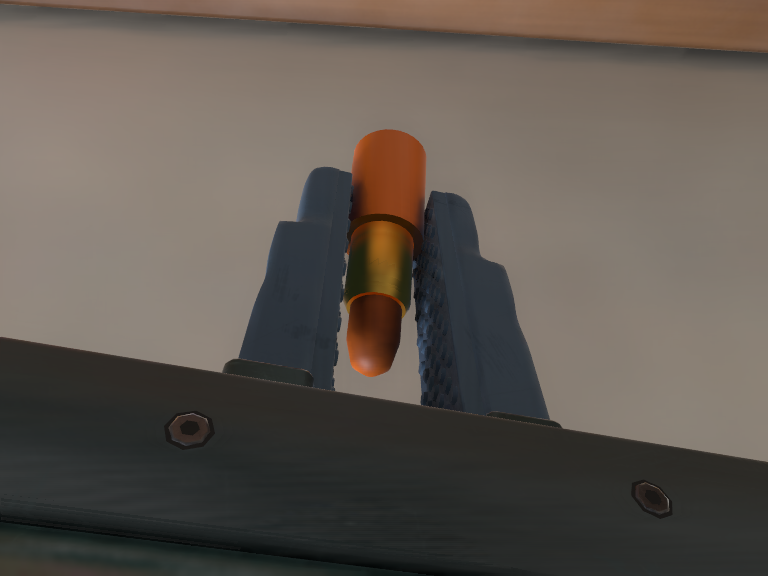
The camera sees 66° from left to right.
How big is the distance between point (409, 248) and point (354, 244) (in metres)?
0.013

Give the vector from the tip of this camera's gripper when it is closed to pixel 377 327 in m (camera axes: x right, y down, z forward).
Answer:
(-0.001, 0.027, -0.030)

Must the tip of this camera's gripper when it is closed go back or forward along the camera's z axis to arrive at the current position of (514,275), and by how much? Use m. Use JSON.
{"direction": "forward", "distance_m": 0.074}

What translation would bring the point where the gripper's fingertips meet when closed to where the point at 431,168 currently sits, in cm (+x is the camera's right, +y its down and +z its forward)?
(2.1, -3.4, 10.9)

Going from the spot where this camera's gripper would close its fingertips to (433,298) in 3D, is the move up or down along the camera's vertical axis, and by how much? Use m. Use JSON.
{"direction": "down", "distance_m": 0.021}

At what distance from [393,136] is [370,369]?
64mm

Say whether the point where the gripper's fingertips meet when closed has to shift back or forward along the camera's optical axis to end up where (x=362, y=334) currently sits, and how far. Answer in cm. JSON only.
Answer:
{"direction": "back", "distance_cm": 3.0}

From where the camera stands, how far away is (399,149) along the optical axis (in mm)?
149

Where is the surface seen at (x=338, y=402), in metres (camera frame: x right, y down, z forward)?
(-0.005, 0.013, 0.066)

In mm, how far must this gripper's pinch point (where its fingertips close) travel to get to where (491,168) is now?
125

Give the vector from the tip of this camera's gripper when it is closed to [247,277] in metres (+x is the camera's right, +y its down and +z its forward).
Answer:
(-0.051, 0.015, 0.070)

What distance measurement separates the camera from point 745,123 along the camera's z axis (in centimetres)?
28.7

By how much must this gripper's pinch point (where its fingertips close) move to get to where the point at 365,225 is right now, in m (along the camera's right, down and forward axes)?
(-0.004, 0.004, -0.014)

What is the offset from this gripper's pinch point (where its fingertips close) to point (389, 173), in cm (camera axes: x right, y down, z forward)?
(0.1, -0.9, -0.8)

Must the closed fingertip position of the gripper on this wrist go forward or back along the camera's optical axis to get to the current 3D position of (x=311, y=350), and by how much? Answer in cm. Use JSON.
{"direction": "back", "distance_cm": 6.2}

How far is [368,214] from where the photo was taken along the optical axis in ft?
0.445

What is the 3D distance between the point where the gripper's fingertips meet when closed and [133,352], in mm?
107

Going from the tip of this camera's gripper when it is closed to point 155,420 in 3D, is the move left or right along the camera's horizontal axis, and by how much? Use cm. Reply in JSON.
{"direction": "left", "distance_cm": 2.3}

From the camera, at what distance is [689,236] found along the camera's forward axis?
241 millimetres
